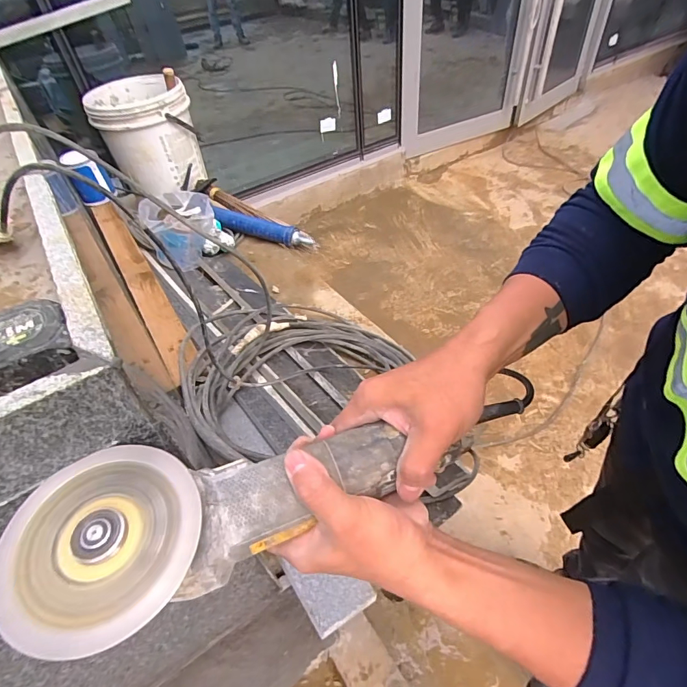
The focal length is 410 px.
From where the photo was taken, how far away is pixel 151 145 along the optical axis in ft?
4.259

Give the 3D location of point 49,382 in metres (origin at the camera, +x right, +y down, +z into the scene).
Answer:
(-0.164, 0.022, 0.230)

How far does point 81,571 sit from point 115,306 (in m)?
0.792

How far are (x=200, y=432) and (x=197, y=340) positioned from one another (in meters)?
0.276

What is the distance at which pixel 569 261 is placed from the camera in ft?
1.089

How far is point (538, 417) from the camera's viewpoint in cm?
145.2

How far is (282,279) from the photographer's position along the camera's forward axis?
113.1cm

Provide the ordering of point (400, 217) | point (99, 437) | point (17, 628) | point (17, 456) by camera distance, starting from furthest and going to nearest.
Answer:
point (400, 217)
point (99, 437)
point (17, 456)
point (17, 628)

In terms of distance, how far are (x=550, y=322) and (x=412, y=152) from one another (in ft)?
8.707

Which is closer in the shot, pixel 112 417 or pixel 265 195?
pixel 112 417

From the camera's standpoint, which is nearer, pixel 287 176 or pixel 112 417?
pixel 112 417

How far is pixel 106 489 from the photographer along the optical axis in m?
0.249

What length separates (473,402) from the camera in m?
0.282

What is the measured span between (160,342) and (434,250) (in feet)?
5.721

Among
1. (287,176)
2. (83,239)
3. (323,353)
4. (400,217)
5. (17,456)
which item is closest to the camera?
(17,456)

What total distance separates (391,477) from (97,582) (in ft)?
0.594

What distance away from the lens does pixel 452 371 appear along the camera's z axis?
0.958ft

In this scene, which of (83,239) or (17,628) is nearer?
(17,628)

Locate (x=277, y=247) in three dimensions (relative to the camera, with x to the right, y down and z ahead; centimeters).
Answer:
(-20.1, -29.1, 125.4)

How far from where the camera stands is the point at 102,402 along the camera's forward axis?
246mm

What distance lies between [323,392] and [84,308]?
545mm

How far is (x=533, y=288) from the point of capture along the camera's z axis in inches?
12.89

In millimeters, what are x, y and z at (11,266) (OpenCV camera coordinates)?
(-417, -97, 517)
